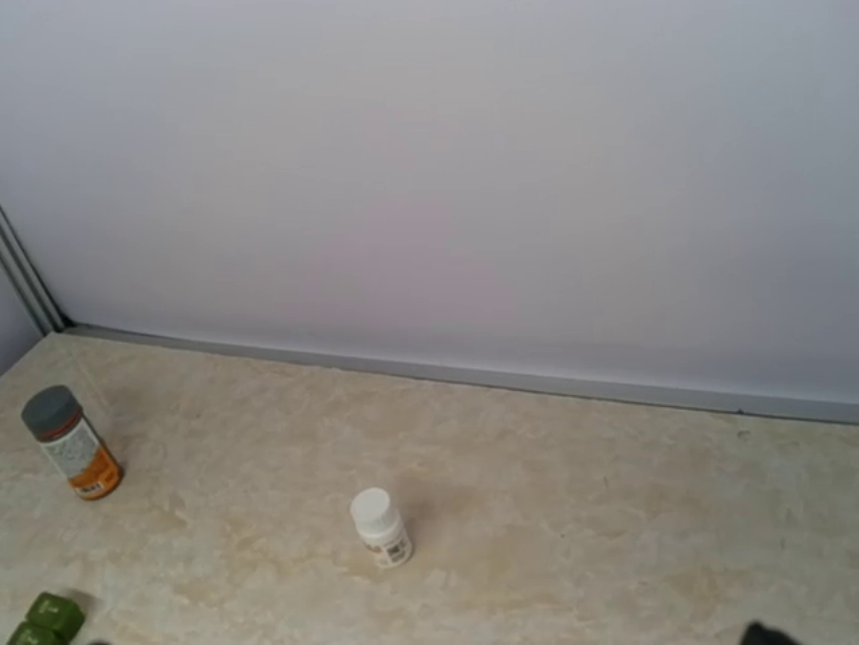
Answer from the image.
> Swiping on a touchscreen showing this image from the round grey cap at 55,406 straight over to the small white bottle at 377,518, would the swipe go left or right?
right
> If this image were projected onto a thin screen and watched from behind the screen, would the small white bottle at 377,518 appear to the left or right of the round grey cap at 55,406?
left
